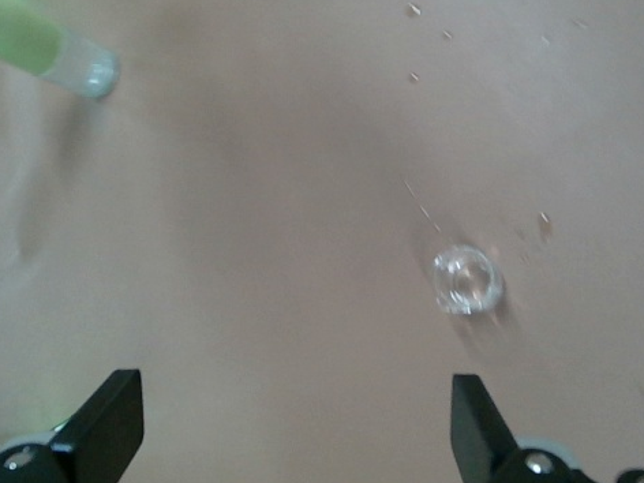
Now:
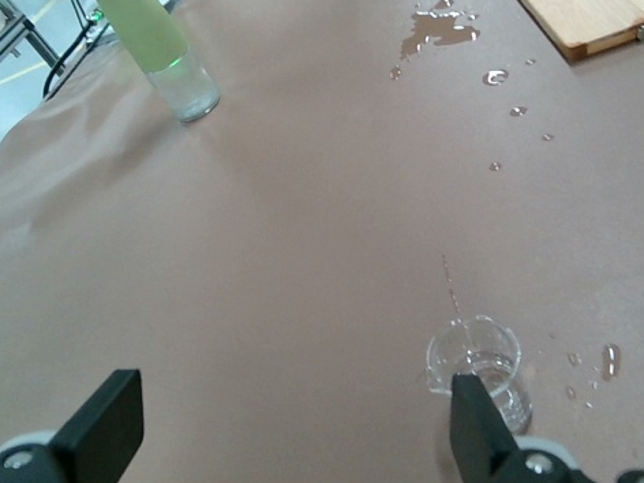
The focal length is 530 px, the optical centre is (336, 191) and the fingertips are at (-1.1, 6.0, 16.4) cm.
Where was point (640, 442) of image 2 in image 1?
[575, 278]
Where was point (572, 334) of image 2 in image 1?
[514, 214]
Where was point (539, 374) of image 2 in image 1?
[501, 252]
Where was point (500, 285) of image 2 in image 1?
[453, 189]
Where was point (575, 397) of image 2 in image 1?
[528, 261]
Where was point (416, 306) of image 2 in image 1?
[399, 224]
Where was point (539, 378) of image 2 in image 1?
[502, 255]
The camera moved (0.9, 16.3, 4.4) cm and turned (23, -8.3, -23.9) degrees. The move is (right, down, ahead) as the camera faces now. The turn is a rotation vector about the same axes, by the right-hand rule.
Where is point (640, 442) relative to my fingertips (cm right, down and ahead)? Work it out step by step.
In image 1: (575, 278)
Lens distortion: small
With the camera's turn undone = (575, 278) rotated by (-23, 8.3, 23.9) degrees = (612, 688)
Disparity in y = 688 - 442 = 246 px
Pixels from centre = 688 - 191 = 497 px
Depth = (focal length * move down - pixels from centre * move ahead) / disparity = (530 * 16.3 - 497 * 4.4) / 246 = (8639 - 2186.8) / 246 = 6452.2 / 246 = 26.2 cm
Right of the camera ≈ 15.2 cm
Down from the camera ≈ 12.6 cm
From the fingertips = (right, down, depth) - fingertips = (15.2, 12.6, 26.2) - (-1.1, 6.0, 16.4) = (16.3, 6.6, 9.8) cm
Between the fingers? no
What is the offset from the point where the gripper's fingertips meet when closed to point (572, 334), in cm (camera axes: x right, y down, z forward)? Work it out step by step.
In image 1: (514, 214)
Lens distortion: small
With the camera's turn undone = (514, 214) rotated by (-23, 8.3, 23.9) degrees = (555, 555)
Disparity in y = 555 - 334 = 221 px
Pixels from centre = 555 - 191 = 364 px
Depth = (focal length * move down - pixels from centre * move ahead) / disparity = (530 * 16.3 - 364 * 4.4) / 221 = (8639 - 1601.6) / 221 = 7037.4 / 221 = 31.8 cm
Right of the camera = (x - centre x) * depth / focal length = (572 - 336) * 31.8 / 530 = 14.2 cm
Down from the camera = (y - centre y) * depth / focal length = (334 - 191) * 31.8 / 530 = 8.6 cm
From the fingertips = (right, down, depth) - fingertips = (14.2, 8.6, 31.8) - (-1.1, 6.0, 16.4) = (15.3, 2.6, 15.4) cm
Between the fingers? no
